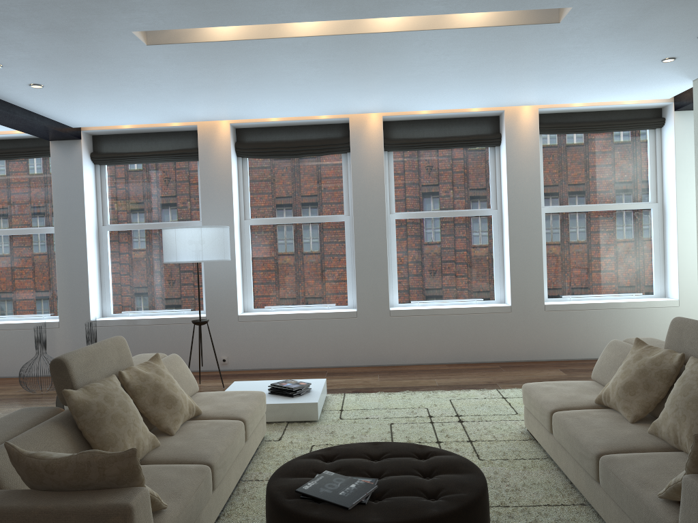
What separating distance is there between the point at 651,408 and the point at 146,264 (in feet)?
20.1

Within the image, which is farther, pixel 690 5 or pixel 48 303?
pixel 48 303

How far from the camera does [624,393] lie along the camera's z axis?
11.7 feet

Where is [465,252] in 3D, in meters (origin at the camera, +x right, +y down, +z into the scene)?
(1.46, -0.11, 7.55)

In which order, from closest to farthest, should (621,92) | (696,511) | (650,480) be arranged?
(696,511) → (650,480) → (621,92)

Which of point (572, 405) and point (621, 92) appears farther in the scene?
point (621, 92)

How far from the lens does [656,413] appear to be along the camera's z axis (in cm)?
349

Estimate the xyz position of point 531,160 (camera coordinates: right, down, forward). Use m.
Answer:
(2.16, -1.20, 7.16)

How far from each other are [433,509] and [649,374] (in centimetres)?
175

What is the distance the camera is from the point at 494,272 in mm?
7534

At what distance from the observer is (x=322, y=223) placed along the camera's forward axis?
761 cm

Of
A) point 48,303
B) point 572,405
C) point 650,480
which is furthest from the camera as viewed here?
point 48,303

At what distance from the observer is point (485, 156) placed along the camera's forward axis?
24.8ft

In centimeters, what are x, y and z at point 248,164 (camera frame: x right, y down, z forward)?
(-128, -123, 767)

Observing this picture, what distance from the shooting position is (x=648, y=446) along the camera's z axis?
3.06m

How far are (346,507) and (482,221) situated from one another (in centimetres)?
550

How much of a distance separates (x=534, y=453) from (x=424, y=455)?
1249mm

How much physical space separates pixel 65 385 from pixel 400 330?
4.65 metres

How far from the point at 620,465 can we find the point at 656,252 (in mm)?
5349

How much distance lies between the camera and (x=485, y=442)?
4300 millimetres

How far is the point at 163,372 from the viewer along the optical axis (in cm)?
385

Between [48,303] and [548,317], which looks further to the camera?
[48,303]

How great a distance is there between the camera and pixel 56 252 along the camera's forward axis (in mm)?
7420
